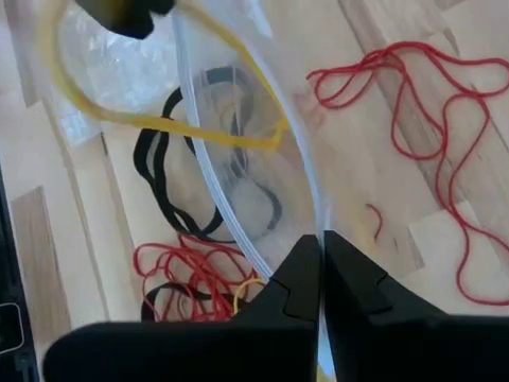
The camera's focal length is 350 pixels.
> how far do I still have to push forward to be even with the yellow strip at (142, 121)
Approx. 9.0in.
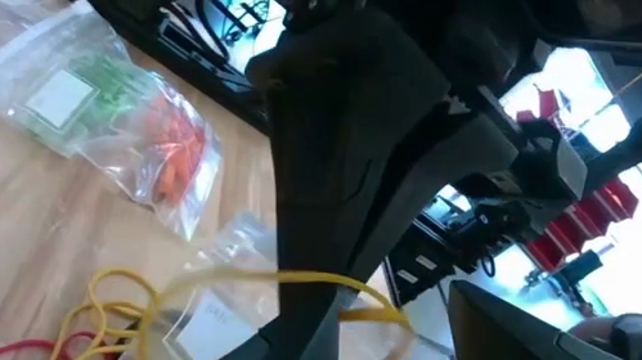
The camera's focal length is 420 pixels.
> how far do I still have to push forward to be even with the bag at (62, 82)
Approx. 7.3in.
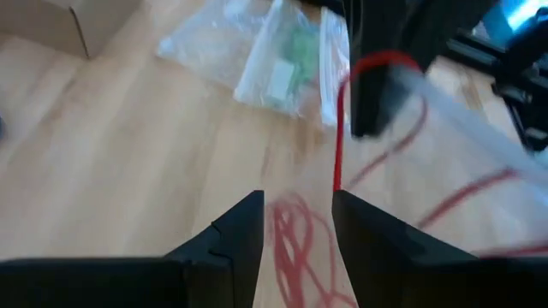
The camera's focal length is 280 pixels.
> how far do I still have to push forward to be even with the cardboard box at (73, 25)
Approx. 5.6in.
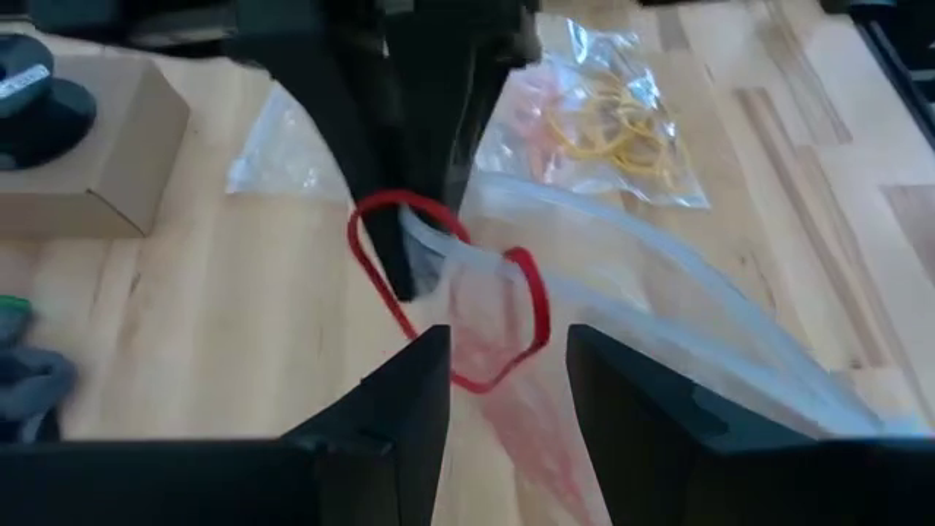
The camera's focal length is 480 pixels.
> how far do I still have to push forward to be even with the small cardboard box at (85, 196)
Approx. 6.2in.
